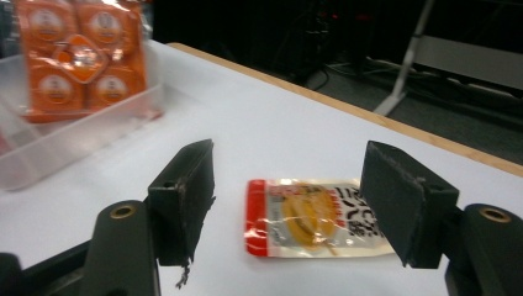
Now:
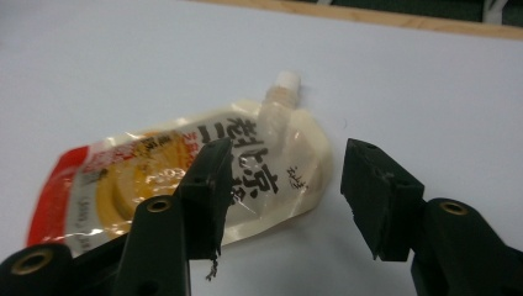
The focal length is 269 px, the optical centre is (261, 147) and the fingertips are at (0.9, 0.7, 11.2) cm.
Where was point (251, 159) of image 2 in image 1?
[368, 215]
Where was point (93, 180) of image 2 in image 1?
[278, 201]
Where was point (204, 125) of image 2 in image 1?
[338, 187]
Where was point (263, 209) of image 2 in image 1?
[375, 244]
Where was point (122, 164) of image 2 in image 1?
[294, 196]
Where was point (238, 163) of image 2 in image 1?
[362, 215]
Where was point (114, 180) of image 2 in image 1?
[291, 204]
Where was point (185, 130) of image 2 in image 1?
[327, 187]
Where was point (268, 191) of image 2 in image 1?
[377, 236]
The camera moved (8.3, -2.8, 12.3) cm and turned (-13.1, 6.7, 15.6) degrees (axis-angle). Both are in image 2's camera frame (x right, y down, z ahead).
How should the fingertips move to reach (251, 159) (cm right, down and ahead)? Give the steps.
In image 1: (368, 215)
Lens distortion: small
Corrected for the turn = (368, 215) rotated by (13.1, -6.7, -15.6) degrees = (337, 126)
Shift in x = 337 - 251 = 86 px
Pixels from centre = 337 - 261 = 76 px
Depth = (focal length * move right - pixels from centre * move ahead) / shift = (269 * 8.3 - 76 * 12.3) / 86 = (2232.7 - 934.8) / 86 = 1297.9 / 86 = 15.1 cm
Right of the camera = (x - centre x) * depth / focal length = (251 - 261) * 15.1 / 269 = -0.6 cm
Down from the camera = (y - centre y) * depth / focal length = (159 - 147) * 15.1 / 269 = 0.7 cm
Offset = (right, down, depth) - fingertips = (-0.6, 0.7, 15.1) - (0.9, 0.7, 11.2) = (-1.5, 0.0, 3.9) cm
Between the fingers? no
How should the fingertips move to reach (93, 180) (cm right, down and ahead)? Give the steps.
In image 1: (278, 201)
Lens distortion: small
Corrected for the turn = (278, 201) rotated by (13.1, -6.7, -15.6) degrees = (252, 137)
Shift in x = 252 - 93 = 159 px
Pixels from centre = 252 - 261 = -9 px
Depth = (focal length * move right - pixels from centre * move ahead) / shift = (269 * 8.3 - (-9) * 12.3) / 159 = (2232.7 - (-110.7)) / 159 = 2343.4 / 159 = 14.7 cm
Right of the camera = (x - centre x) * depth / focal length = (93 - 261) * 14.7 / 269 = -9.2 cm
Down from the camera = (y - centre y) * depth / focal length = (180 - 147) * 14.7 / 269 = 1.8 cm
Offset = (right, down, depth) - fingertips = (-9.2, 1.8, 14.7) - (0.9, 0.7, 11.2) = (-10.1, 1.1, 3.5) cm
Between the fingers? no
